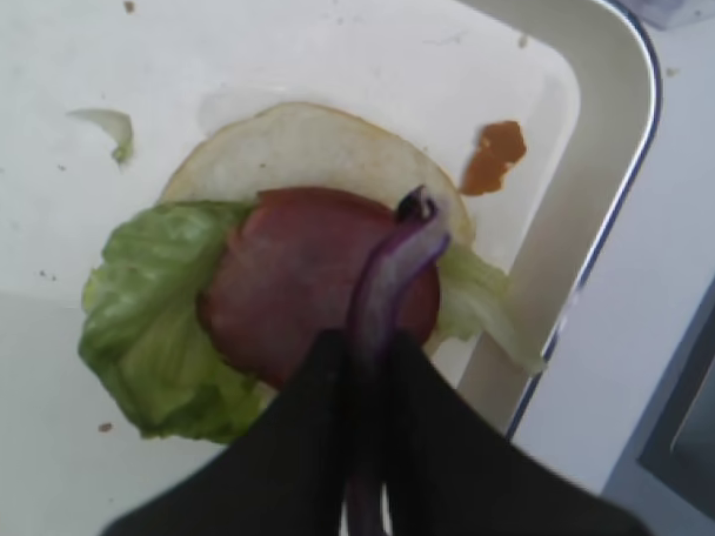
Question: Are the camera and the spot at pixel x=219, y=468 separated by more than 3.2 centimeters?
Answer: Yes

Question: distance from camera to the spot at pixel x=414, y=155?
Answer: Roughly 16.1 centimeters

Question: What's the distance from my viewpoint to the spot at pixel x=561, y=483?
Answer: Roughly 6.6 centimeters

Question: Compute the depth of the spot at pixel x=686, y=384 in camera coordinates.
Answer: Roughly 41.3 centimeters

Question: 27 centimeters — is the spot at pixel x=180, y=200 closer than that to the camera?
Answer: Yes

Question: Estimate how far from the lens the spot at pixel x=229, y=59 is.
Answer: Roughly 15.8 centimeters

